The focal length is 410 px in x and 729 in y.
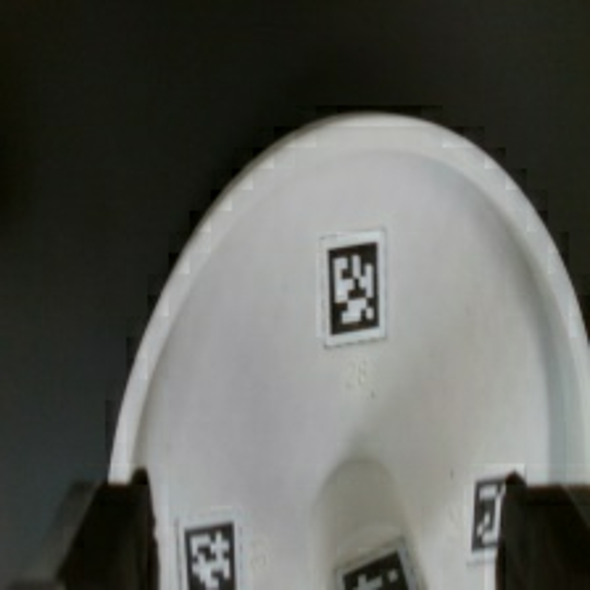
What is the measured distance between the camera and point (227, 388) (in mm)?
162

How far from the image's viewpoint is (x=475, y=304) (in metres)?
0.17

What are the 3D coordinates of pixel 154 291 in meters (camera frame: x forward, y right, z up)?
(0.157, -0.055, 0.000)

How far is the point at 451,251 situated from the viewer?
16.3 centimetres

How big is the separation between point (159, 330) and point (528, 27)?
0.15 m

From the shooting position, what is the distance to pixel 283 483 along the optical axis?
0.17 m

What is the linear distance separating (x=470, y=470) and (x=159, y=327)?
134 millimetres

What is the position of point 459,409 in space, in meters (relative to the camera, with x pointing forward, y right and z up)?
(0.177, 0.068, -0.029)

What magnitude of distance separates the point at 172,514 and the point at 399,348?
0.325ft

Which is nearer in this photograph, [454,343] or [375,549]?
[375,549]

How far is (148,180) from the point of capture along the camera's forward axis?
0.15 meters

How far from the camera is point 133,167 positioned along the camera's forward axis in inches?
5.91

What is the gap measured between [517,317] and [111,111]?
0.531 feet

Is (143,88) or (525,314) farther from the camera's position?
(525,314)

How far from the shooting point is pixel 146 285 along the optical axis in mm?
157

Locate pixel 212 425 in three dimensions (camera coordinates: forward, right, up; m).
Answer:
(0.163, -0.034, -0.030)

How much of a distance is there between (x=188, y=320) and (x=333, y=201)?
0.06 metres

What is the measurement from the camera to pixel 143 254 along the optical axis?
6.10 inches

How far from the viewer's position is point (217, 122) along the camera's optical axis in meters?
0.15

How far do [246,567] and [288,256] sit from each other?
78 millimetres

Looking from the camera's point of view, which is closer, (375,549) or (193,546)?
(375,549)
